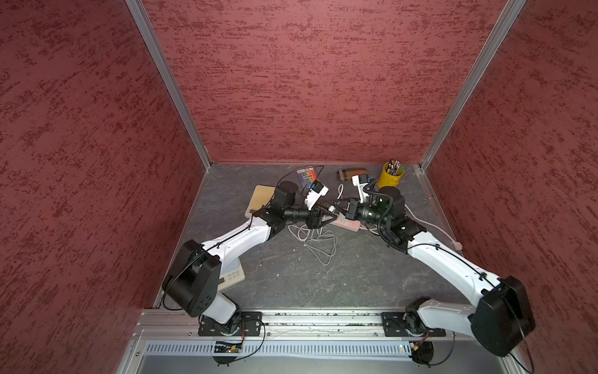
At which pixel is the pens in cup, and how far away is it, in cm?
(394, 167), 99.5 cm
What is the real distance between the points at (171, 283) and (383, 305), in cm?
68.6
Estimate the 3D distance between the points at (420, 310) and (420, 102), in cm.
81.6
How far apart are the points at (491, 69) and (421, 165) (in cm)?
53.5
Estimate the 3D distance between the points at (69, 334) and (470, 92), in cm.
148.3
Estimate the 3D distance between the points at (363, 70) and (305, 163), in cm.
54.1
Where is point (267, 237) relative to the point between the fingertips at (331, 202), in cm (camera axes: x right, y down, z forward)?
-19.1, 8.7, -14.0
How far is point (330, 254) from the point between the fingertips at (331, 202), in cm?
26.2
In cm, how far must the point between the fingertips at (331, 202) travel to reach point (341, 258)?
28.4
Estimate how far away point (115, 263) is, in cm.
66.3
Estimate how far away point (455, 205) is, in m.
1.020
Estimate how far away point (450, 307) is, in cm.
56.1
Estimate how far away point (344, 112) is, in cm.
100.7
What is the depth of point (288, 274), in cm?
86.7
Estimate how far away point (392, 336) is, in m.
0.730
